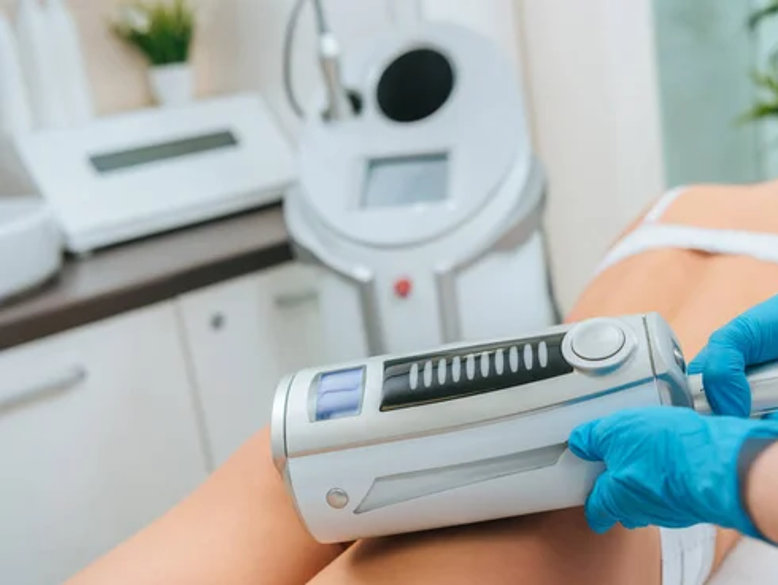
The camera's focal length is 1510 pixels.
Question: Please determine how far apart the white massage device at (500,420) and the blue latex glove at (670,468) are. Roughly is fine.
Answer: 0.13 meters

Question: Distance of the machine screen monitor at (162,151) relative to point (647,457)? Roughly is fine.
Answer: 1.07 meters

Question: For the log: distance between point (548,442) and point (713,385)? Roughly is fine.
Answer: 0.14 meters

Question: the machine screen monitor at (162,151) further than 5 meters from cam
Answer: no

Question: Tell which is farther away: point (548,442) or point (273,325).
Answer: point (273,325)

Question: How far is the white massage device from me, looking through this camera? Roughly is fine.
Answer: 1.11 meters

